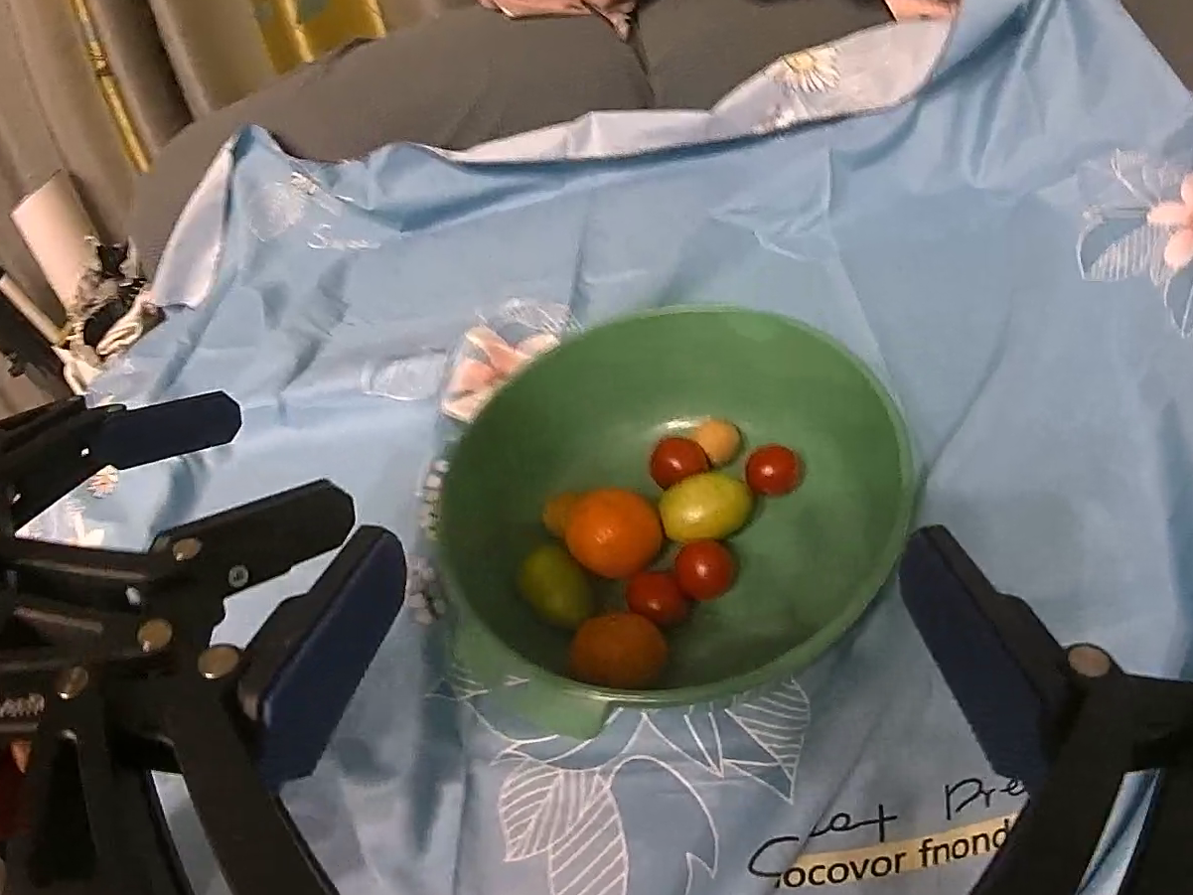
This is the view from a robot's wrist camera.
One of the fruits is approximately 47 mm in width.
